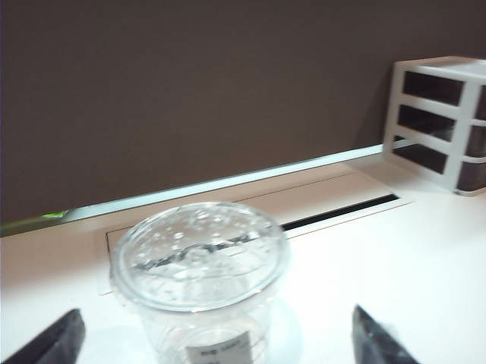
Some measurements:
the lid lateral side relative to the gripper: left
remaining stroke from the jaw tips to the lid: 7.4 centimeters
